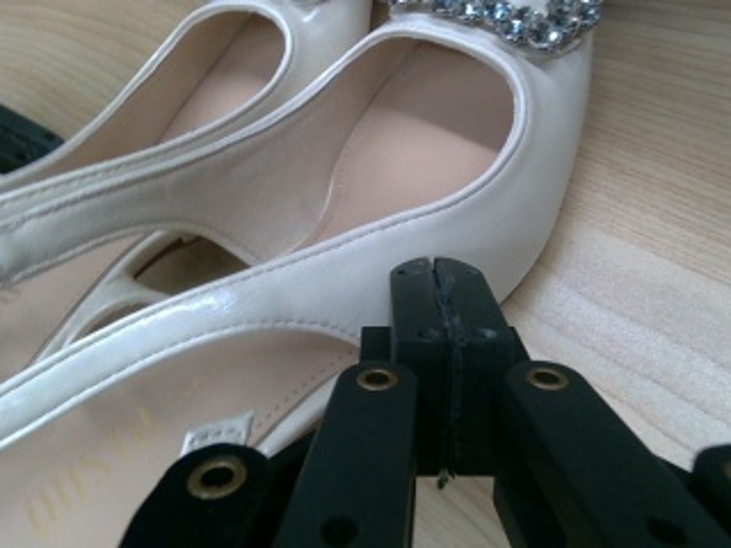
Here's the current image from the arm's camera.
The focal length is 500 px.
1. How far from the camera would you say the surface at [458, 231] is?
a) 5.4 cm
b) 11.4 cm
b) 11.4 cm
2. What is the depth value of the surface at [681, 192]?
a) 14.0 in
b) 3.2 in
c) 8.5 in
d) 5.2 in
d) 5.2 in
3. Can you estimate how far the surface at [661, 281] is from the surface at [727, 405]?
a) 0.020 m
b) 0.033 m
b) 0.033 m
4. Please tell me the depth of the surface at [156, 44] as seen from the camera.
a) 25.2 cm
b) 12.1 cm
a) 25.2 cm
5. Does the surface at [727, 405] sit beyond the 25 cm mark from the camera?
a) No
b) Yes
a) No
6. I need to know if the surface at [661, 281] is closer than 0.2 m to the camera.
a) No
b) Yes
b) Yes
